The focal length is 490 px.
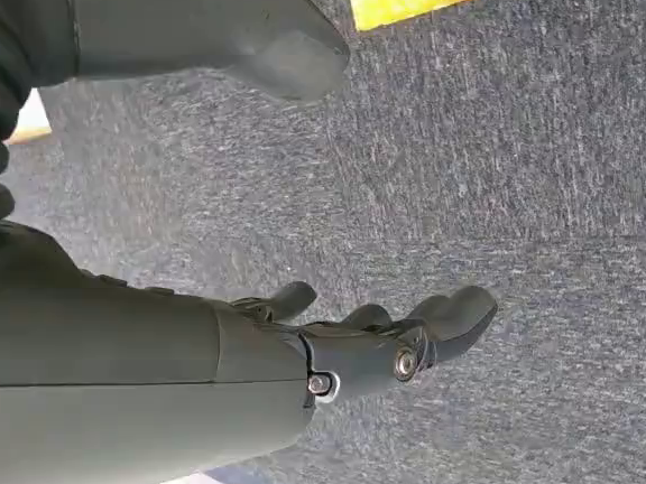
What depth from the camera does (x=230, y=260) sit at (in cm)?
112.0

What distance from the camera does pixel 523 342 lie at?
0.70 metres

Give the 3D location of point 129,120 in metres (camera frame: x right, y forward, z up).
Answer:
(-0.459, 1.203, 0.290)

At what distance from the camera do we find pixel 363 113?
2.473ft

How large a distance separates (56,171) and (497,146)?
1414mm

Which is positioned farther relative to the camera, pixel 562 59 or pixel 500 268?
pixel 500 268

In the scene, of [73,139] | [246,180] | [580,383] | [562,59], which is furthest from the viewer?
[73,139]

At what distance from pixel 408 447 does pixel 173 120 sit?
0.85 meters

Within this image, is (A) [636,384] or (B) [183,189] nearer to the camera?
(A) [636,384]

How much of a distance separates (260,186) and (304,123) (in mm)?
183

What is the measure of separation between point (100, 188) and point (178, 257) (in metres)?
0.35

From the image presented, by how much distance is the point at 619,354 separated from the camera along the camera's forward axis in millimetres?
609

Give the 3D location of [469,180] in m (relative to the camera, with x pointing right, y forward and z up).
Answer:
(0.206, 0.671, 0.086)

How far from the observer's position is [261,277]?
1067 millimetres

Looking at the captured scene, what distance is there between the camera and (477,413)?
0.80 metres

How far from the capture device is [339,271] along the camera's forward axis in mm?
905

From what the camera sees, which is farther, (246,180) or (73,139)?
(73,139)

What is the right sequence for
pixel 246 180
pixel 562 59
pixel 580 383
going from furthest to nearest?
1. pixel 246 180
2. pixel 580 383
3. pixel 562 59

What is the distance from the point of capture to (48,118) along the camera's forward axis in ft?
4.86

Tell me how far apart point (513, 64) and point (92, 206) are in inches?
50.73

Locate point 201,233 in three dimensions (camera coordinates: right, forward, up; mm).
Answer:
(-282, 1166, 19)

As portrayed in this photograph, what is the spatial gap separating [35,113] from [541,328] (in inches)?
61.40

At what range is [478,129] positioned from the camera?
63.8 cm
